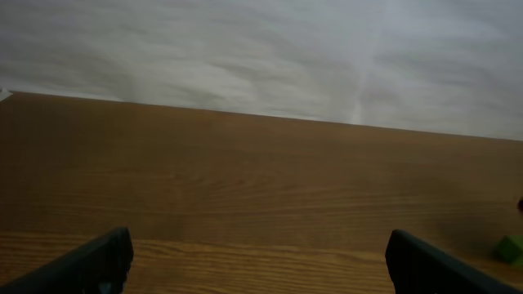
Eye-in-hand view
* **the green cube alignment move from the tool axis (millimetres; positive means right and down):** 308, 188
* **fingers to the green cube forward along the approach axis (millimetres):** 188
